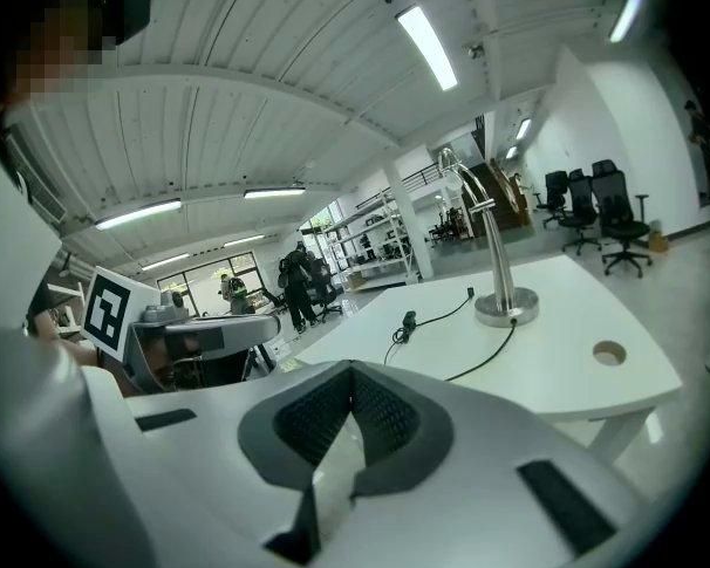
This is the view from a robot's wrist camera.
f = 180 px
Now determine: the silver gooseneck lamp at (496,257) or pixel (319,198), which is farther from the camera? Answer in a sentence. As for the silver gooseneck lamp at (496,257) and pixel (319,198), the farther away is pixel (319,198).
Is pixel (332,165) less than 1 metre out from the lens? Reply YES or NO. NO
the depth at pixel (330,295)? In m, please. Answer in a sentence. The camera sees pixel (330,295) at a depth of 3.19 metres.
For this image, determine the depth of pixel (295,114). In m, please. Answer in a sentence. The depth of pixel (295,114) is 1.51 metres.
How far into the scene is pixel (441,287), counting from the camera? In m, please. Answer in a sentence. From the look of it, pixel (441,287) is 0.66 metres from the camera.
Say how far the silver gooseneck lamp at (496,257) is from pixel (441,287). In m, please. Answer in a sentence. A string stretched from the silver gooseneck lamp at (496,257) to pixel (441,287) would measure 0.35 metres.
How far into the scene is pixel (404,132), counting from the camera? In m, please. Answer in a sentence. Pixel (404,132) is at a depth of 2.56 metres.
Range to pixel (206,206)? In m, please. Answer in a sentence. Measured from the camera, pixel (206,206) is 2.51 metres away.
